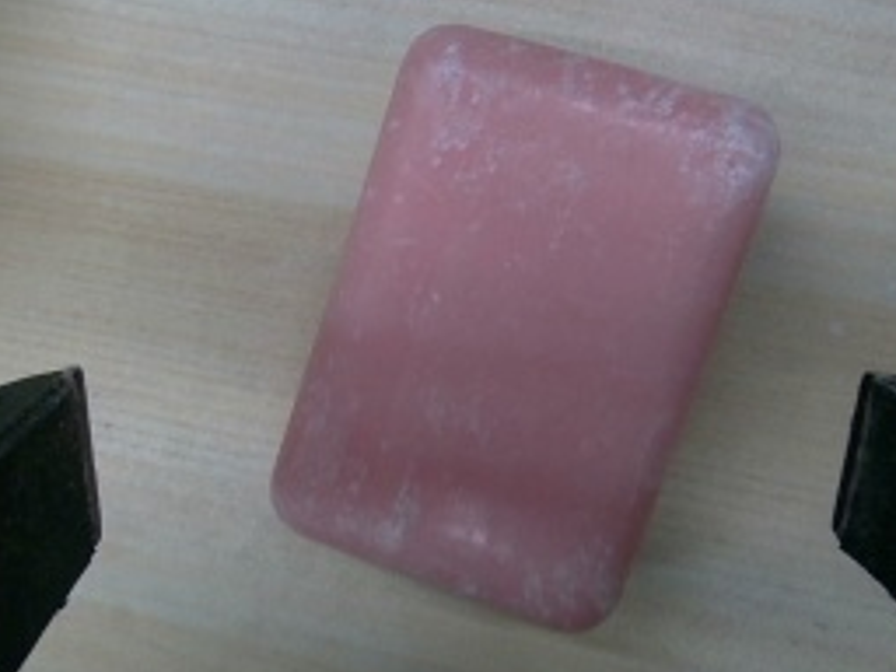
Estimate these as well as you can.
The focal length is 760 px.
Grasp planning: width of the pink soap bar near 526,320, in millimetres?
49 millimetres wide.
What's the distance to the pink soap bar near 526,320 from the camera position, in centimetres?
Its depth is about 10 centimetres.
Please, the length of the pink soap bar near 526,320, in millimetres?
I'd put the pink soap bar near 526,320 at 74 millimetres.
